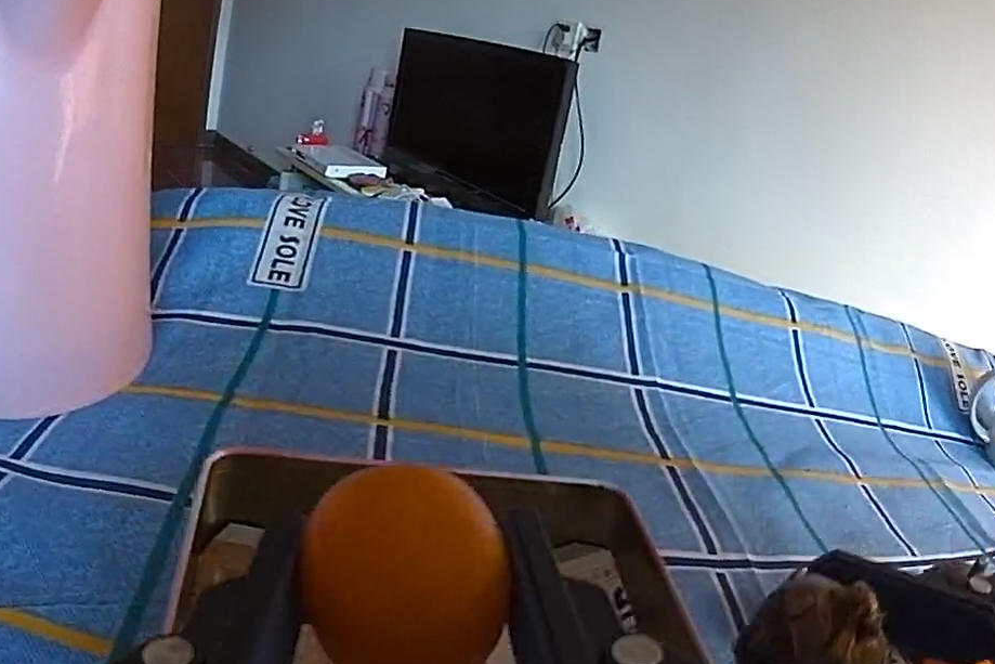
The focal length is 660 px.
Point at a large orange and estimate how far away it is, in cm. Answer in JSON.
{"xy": [406, 575], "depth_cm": 9.4}
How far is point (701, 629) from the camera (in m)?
0.229
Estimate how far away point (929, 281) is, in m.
1.002
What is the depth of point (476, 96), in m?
1.781
